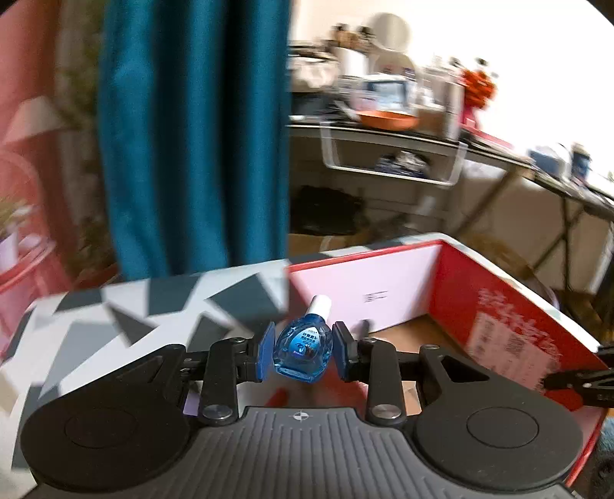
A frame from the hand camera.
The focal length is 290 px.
The range from the camera to the spot at 520,177 is 61.0 cm.
From the lens, the spot at 281,40 is about 45.2 cm away.
In this image, the depth of the spot at 248,126 is roughly 48.1 cm.
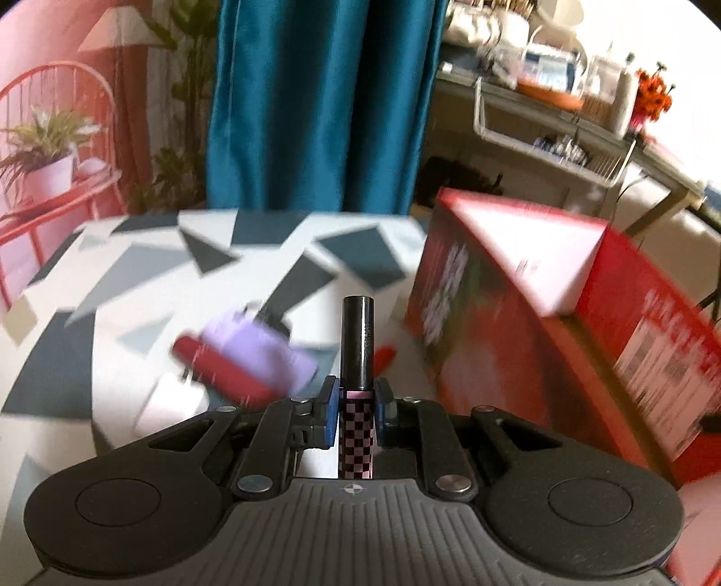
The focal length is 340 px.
The range from the camera to the spot at 538,367 is 13.7 cm.
From the lens, the spot at 184,215 is about 45.0 cm away.
In this image, the depth of the spot at 455,353 is roughly 22.4 cm.
